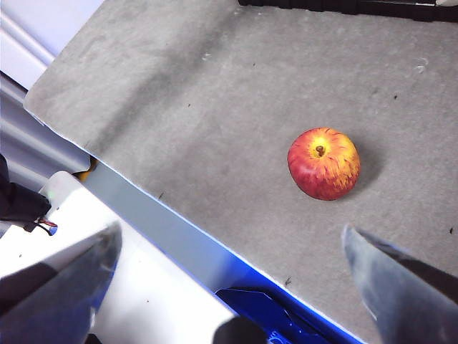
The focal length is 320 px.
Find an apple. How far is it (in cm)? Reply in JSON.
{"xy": [323, 162], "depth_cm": 31.0}
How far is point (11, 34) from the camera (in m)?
1.20
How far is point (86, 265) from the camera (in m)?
0.10
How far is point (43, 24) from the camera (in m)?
1.24
